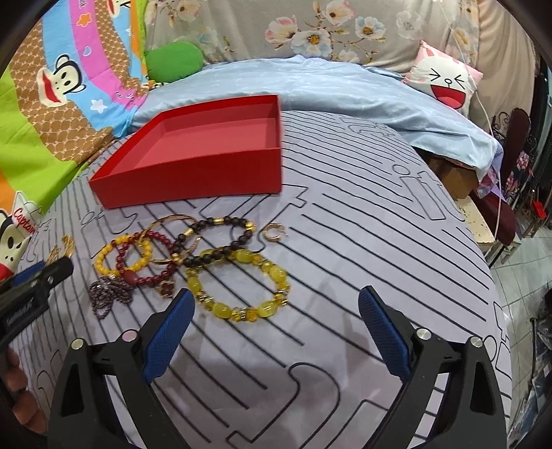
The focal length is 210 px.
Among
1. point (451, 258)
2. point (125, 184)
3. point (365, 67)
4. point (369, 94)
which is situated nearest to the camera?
point (451, 258)

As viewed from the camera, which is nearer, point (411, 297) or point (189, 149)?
point (411, 297)

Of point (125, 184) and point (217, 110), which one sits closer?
point (125, 184)

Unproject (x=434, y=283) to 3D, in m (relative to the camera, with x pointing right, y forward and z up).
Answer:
(0.132, 0.140, -0.043)

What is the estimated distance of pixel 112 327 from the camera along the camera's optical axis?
12.5cm

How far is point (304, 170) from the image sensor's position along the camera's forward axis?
0.798ft

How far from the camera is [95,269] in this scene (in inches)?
6.34

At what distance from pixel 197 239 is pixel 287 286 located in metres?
0.090

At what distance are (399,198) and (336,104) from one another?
0.335m

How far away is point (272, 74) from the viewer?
0.596m

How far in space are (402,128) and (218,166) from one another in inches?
19.15

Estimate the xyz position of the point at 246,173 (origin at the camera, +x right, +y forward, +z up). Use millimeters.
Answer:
(-28, 195, 55)

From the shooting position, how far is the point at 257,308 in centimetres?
13.7

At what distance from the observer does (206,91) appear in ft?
1.551

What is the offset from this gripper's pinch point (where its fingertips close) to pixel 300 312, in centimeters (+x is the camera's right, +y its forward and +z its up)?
(1.5, 0.9, -1.8)

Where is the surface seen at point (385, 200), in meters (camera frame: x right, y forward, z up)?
(0.114, 0.204, 0.034)

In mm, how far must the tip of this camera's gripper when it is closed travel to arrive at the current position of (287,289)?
19

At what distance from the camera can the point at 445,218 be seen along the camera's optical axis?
0.608ft

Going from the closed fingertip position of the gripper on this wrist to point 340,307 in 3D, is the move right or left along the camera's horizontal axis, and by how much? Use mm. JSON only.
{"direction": "right", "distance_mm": 43}

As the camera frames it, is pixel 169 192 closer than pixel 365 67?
Yes

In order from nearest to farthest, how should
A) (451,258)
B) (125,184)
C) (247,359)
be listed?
(247,359)
(451,258)
(125,184)

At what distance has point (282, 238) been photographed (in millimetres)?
180

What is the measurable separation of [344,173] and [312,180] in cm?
4.2

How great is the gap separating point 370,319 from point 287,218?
0.119 meters

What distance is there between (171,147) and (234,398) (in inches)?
14.26

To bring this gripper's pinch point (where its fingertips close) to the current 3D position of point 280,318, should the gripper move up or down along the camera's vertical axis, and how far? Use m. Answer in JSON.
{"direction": "down", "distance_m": 0.021}

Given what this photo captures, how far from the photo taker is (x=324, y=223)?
18.8 cm
